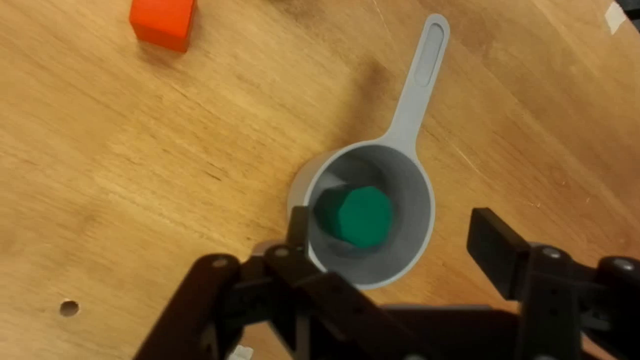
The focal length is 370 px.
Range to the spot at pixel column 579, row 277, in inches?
4.5 in.
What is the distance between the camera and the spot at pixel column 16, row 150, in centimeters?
19.9 cm.
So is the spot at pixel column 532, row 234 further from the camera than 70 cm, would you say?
Nope.
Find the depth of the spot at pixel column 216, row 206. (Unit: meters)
0.239 m.
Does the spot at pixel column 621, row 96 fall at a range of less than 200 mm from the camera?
Nope.
